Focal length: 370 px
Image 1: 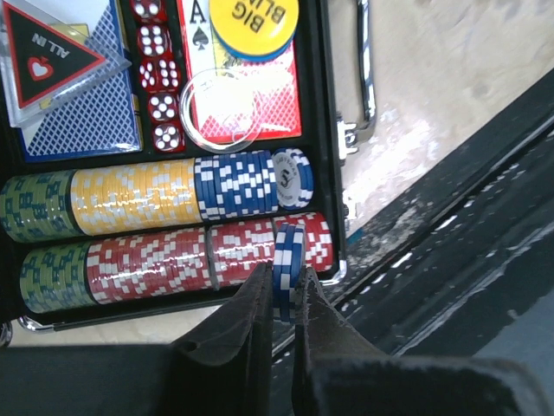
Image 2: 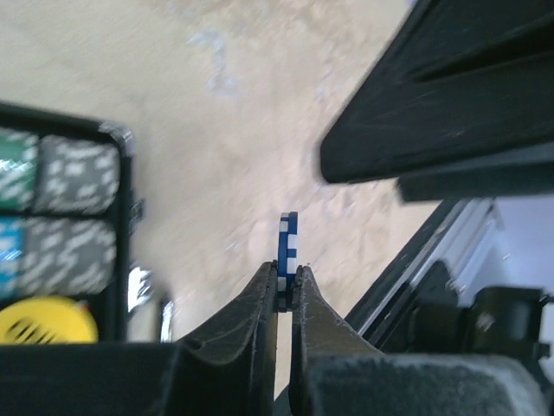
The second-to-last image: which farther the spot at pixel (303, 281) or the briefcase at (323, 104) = The briefcase at (323, 104).
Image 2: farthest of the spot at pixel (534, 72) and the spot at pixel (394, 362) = The spot at pixel (534, 72).
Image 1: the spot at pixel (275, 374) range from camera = 0.101 m.
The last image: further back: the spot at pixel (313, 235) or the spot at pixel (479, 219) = The spot at pixel (479, 219).
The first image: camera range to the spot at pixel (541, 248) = 0.288 m.
